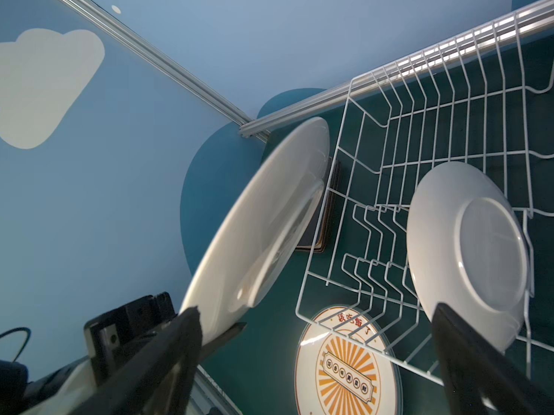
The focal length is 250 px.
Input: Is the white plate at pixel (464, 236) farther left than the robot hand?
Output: no
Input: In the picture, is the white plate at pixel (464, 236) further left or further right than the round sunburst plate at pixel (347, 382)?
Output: right
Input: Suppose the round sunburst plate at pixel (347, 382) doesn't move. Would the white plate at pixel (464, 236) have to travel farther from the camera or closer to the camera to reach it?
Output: farther
